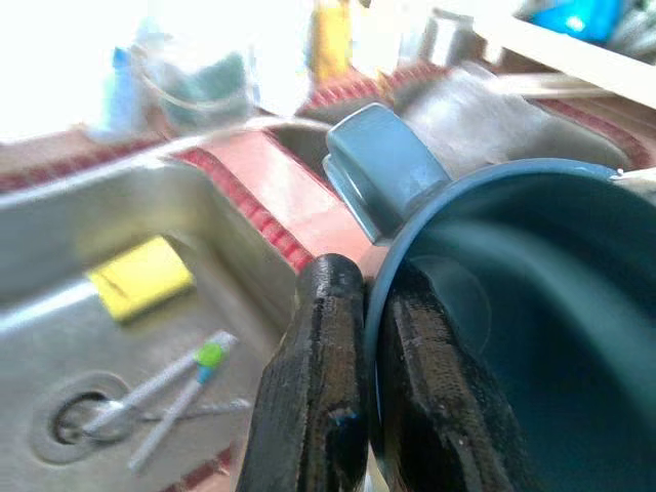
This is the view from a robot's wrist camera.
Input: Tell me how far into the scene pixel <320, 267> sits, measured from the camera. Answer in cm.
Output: 7.6cm
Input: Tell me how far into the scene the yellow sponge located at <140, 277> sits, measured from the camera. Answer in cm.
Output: 45.6cm
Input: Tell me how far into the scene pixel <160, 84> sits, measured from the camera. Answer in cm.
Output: 38.3cm
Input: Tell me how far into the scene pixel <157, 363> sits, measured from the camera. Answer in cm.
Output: 42.3cm
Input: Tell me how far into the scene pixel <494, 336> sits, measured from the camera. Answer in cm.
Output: 12.4cm
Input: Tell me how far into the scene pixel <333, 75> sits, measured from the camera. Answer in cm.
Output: 57.5cm
